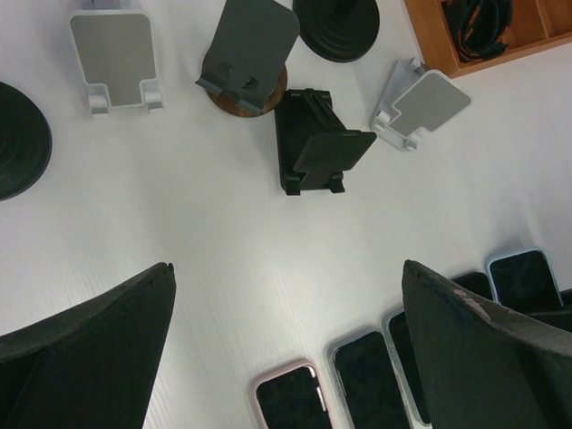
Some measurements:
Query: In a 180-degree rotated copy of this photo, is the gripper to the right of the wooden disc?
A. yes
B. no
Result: B.
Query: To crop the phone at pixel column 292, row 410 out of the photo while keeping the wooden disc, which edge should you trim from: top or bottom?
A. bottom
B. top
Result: A.
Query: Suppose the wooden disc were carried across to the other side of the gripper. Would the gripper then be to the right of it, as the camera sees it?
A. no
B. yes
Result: A.
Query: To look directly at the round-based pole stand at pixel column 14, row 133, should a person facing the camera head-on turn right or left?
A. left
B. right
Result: B.
